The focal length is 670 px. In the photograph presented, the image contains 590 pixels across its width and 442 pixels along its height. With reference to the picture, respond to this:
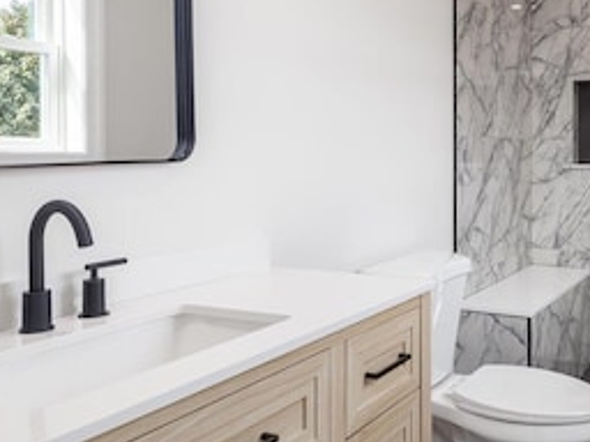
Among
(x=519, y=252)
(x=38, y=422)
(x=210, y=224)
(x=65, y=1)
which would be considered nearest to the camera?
(x=38, y=422)

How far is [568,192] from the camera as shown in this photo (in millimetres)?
3440

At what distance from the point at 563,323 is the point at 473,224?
686mm

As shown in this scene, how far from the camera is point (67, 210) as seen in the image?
1287 millimetres

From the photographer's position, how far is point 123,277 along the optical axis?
151cm

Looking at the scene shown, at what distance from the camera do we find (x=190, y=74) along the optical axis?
1.59 meters

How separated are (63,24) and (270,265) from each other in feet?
2.56

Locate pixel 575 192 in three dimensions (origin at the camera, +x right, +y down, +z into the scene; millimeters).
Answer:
(1523, -147, 3418)

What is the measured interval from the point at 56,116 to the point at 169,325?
0.45 metres

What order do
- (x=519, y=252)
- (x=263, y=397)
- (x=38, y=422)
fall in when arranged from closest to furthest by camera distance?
(x=38, y=422), (x=263, y=397), (x=519, y=252)

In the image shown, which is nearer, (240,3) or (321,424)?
(321,424)

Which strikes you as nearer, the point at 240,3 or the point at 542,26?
the point at 240,3

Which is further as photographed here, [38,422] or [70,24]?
[70,24]

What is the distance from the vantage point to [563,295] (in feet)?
9.72

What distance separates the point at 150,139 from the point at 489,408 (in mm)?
1204

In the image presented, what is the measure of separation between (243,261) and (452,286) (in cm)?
71

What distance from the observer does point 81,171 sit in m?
1.44

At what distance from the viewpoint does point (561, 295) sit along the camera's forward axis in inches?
115

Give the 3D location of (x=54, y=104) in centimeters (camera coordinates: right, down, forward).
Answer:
(-43, -22, 139)

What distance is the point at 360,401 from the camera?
4.35ft

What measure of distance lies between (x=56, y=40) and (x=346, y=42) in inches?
37.8

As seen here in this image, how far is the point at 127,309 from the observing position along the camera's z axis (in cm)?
146

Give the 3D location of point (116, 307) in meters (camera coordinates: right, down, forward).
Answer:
(-0.33, 0.16, 1.48)
